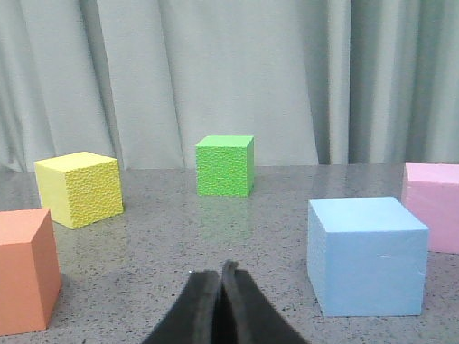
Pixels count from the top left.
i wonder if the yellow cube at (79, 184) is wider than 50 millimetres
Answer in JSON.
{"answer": true}
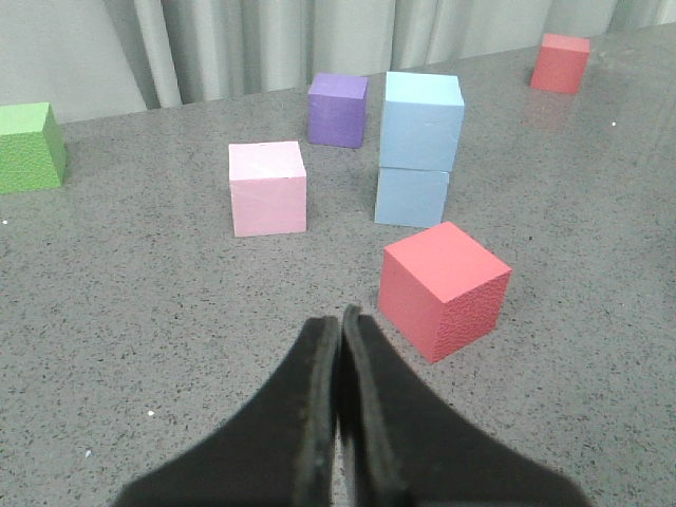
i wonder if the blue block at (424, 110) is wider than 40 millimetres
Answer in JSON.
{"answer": true}
